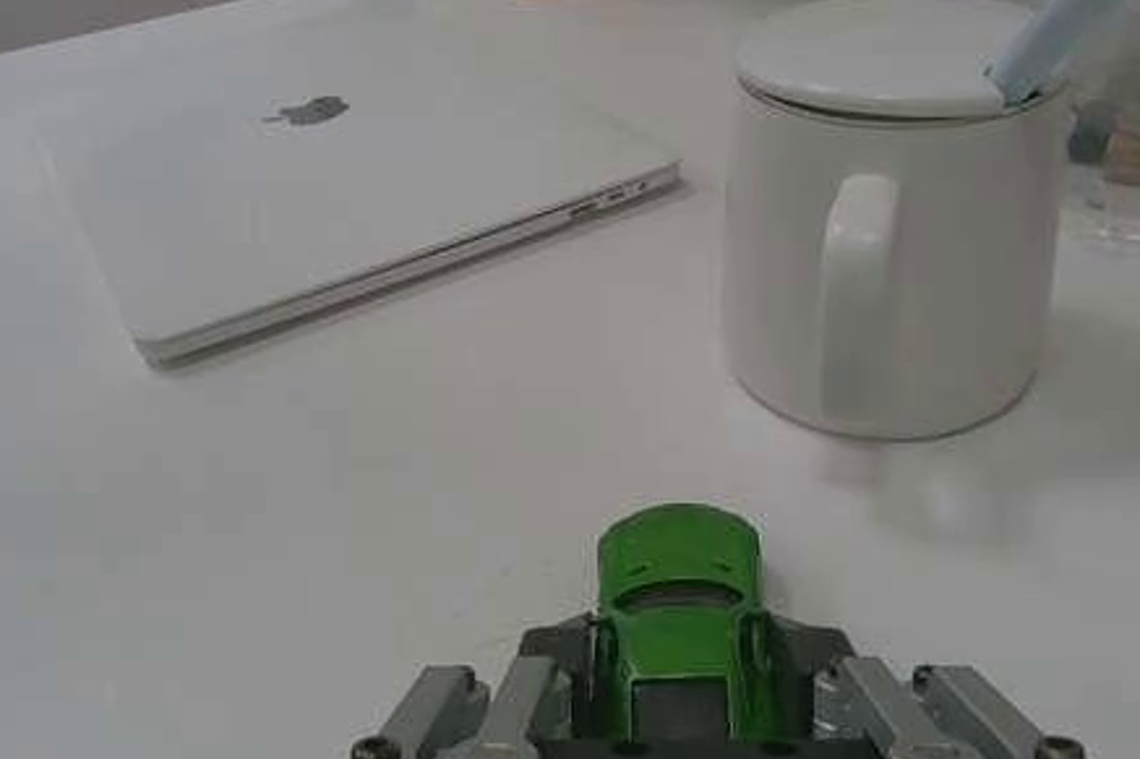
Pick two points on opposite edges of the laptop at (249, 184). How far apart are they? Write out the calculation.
Real span ~ 20.3 cm
Endpoints: (88, 242), (547, 79)
Span in pixels = sqrt((547 - 88)**2 + (242 - 79)**2) = 487 px
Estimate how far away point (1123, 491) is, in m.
0.250
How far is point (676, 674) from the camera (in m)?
0.191
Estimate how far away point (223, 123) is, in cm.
45.4
